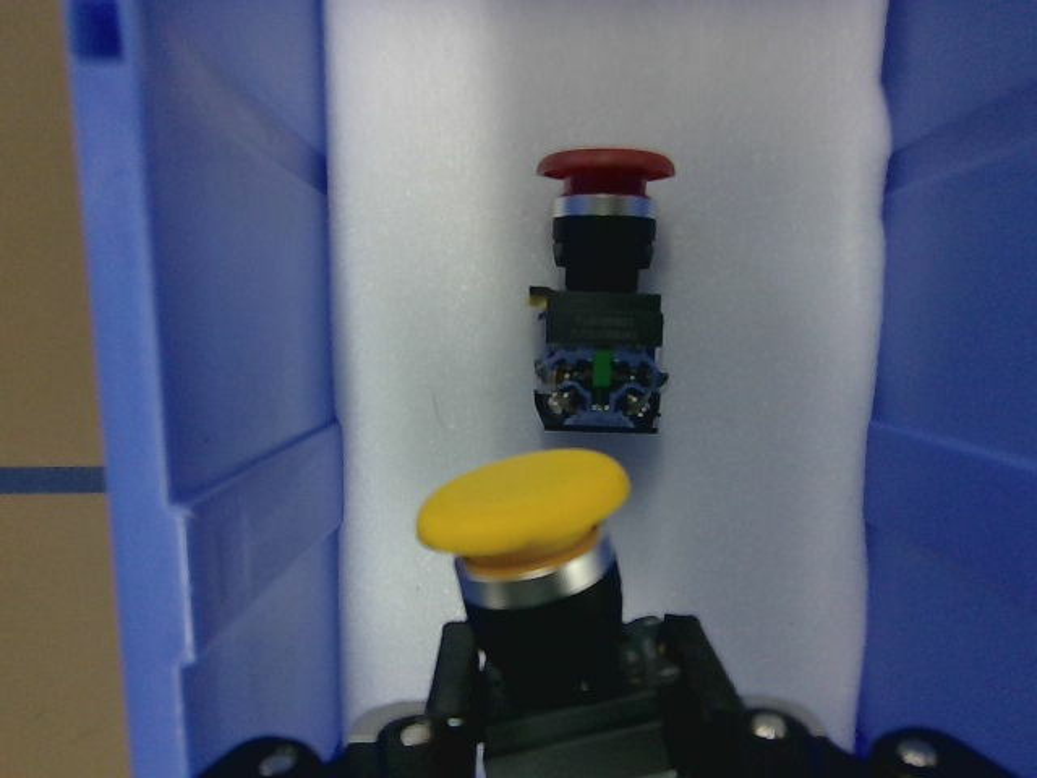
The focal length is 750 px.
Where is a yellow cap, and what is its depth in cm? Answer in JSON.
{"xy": [527, 506], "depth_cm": 13.6}
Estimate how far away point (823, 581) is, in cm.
24.7
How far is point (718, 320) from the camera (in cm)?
23.9
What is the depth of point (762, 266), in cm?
23.7
